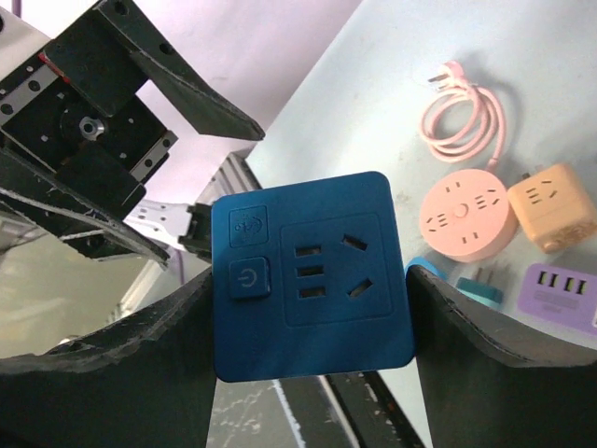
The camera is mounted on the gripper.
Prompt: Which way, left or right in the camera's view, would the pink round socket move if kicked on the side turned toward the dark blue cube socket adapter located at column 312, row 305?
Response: right

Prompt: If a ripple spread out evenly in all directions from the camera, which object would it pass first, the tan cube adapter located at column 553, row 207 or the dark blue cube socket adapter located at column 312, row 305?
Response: the dark blue cube socket adapter

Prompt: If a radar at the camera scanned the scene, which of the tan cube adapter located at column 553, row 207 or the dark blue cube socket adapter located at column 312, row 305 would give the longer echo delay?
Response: the tan cube adapter

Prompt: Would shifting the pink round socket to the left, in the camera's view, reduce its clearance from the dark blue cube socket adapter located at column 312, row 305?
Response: yes

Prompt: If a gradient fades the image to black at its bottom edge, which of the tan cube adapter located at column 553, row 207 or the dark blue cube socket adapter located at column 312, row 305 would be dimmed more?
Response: the dark blue cube socket adapter

